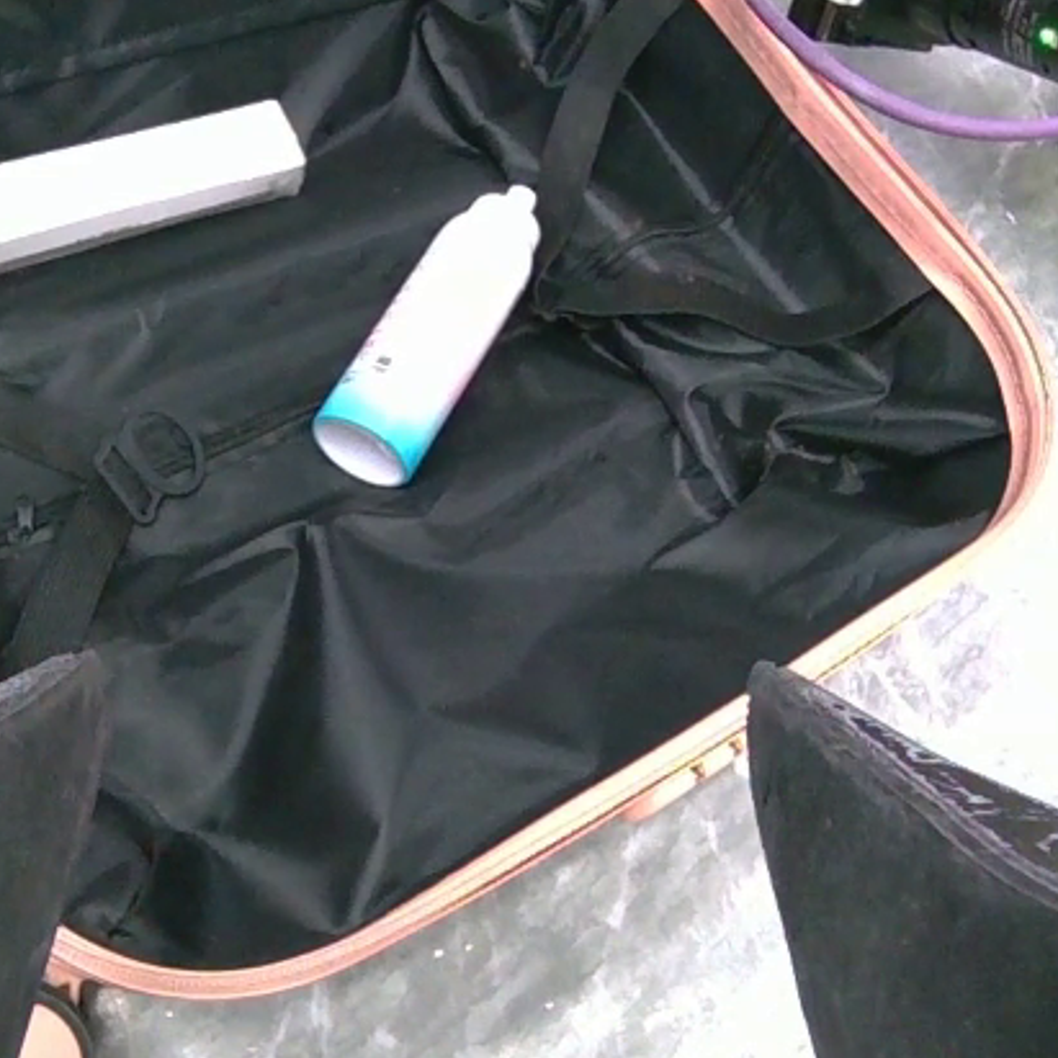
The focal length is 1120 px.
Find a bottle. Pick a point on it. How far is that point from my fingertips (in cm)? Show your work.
Where the fingertips would meet: at (419, 686), depth: about 14.9 cm
Bottle: at (382, 418), depth: about 43.0 cm
Ahead = object depth - fingertip depth = 43.0 - 14.9 = 28.1 cm
Right of the fingertips: about -2.6 cm
Down from the fingertips: about -7.0 cm
Distance = sqrt(ahead^2 + right^2 + down^2) = sqrt(28.1^2 + (-2.6)^2 + (-7.0)^2) = 29.1 cm
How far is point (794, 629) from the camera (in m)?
0.384
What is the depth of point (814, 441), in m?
0.487
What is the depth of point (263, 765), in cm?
38.3
